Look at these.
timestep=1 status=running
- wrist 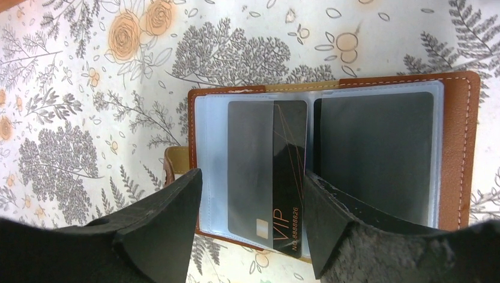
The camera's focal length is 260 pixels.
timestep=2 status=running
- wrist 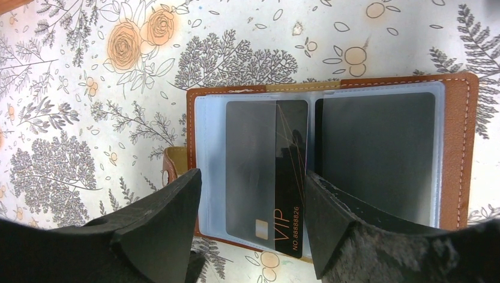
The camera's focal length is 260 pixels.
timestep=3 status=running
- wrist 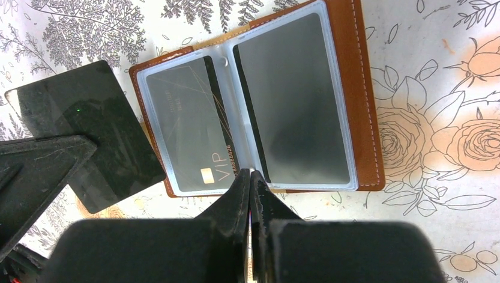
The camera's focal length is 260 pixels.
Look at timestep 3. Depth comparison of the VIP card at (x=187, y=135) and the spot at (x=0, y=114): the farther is the spot at (x=0, y=114).
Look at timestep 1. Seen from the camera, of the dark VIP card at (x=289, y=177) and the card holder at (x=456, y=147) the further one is the dark VIP card.
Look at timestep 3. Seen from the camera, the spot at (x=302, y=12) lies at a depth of 123 millimeters.
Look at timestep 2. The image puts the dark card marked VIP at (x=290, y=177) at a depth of 139 millimeters.
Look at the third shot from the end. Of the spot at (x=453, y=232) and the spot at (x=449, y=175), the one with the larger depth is the spot at (x=449, y=175).
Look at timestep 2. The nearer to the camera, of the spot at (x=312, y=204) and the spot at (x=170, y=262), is the spot at (x=170, y=262).
